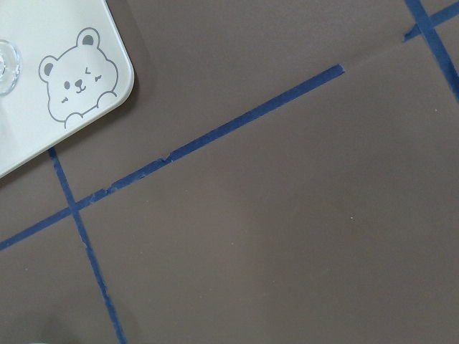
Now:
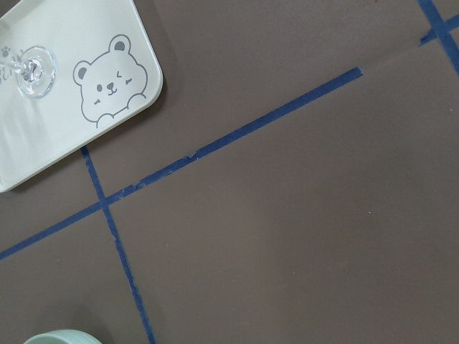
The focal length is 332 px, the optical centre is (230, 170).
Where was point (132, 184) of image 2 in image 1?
[103, 188]
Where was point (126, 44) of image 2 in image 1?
[95, 38]
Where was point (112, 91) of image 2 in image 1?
[80, 88]
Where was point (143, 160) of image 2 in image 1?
[115, 163]
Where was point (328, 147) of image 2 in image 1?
[309, 149]
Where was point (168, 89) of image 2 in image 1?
[140, 87]
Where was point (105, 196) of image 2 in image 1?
[75, 200]
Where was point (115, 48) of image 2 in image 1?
[83, 42]
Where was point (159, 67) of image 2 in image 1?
[130, 62]
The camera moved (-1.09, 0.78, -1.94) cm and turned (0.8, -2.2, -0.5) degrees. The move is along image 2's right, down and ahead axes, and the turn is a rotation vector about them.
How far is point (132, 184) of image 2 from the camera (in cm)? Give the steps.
Same point in image 1: (103, 188)
Lens distortion: small
Without the rotation = (103, 188) rotated by (-0.8, 2.2, 0.5) degrees = (117, 191)
Parallax in x = 117 - 132 = -15 px
Pixels from centre = 117 - 230 = -113 px
Depth = (focal length * move right - pixels from centre * move ahead) / parallax = (332 * (-1.09) - (-113) * (-1.94)) / (-15) = (-361.88 - 219.22) / (-15) = -581.1 / (-15) = 38.7 cm
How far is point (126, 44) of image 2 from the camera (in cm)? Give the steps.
Same point in image 1: (95, 38)
Lens distortion: small
Without the rotation = (95, 38) rotated by (-0.8, 2.2, 0.5) degrees = (111, 44)
Parallax in x = 111 - 126 = -15 px
Pixels from centre = 111 - 230 = -119 px
Depth = (focal length * move right - pixels from centre * move ahead) / parallax = (332 * (-1.09) - (-119) * (-1.94)) / (-15) = (-361.88 - 230.86) / (-15) = -592.74 / (-15) = 39.5 cm
